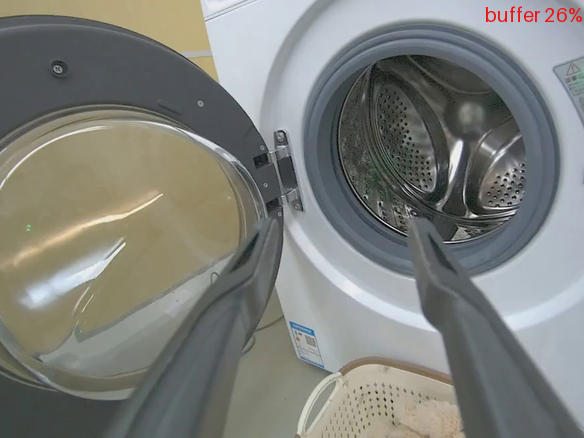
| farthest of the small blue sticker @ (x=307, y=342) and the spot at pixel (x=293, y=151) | The small blue sticker @ (x=307, y=342) |
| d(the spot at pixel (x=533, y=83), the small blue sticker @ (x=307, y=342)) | 63cm |
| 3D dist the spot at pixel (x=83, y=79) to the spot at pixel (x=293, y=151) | 28cm |
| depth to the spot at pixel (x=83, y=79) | 39cm |
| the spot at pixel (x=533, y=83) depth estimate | 29cm |
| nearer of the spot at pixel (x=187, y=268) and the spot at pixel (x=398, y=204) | The spot at pixel (x=187, y=268) |
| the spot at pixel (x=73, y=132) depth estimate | 39cm |
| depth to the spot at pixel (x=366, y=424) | 59cm |
